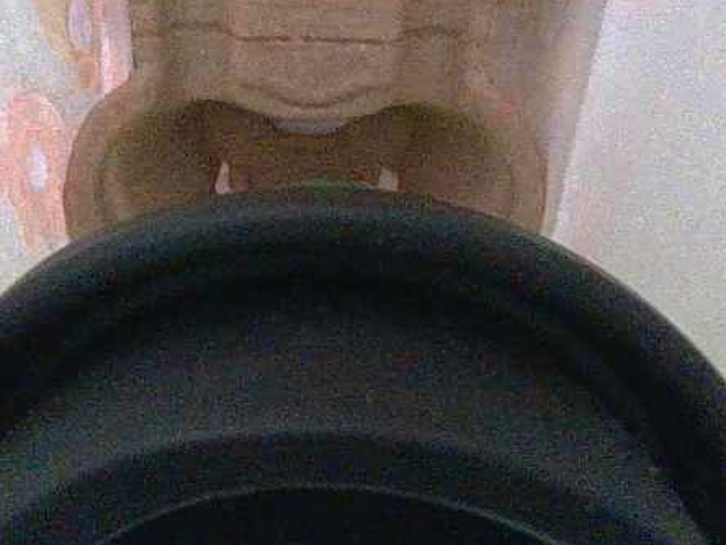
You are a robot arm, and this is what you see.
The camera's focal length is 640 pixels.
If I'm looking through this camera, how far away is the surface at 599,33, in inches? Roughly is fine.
About 7 in.
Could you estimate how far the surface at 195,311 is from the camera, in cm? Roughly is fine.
About 6 cm.
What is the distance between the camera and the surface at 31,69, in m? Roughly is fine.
About 0.16 m.
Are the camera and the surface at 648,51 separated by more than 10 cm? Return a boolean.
True
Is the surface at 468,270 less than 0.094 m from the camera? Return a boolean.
True
